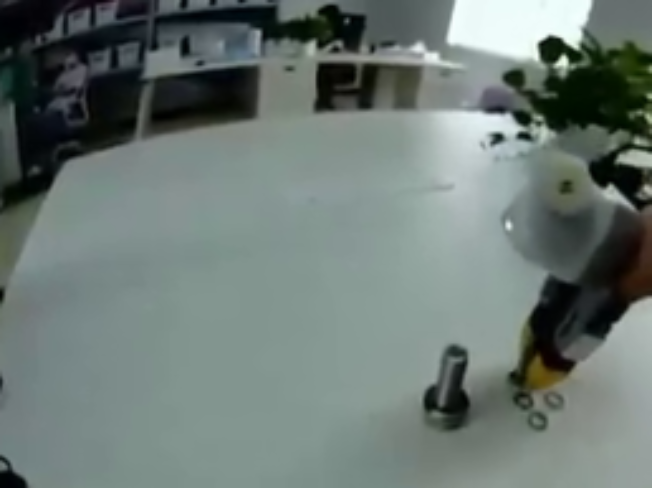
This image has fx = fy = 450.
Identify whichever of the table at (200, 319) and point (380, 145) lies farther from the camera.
point (380, 145)
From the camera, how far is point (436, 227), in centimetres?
62.2
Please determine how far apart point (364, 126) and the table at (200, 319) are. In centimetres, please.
80.6
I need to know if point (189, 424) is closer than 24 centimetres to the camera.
No
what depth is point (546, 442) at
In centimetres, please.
29.2
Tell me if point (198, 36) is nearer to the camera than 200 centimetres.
No
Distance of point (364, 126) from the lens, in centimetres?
112.7
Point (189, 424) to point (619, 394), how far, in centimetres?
38.8
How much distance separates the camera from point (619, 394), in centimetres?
33.0
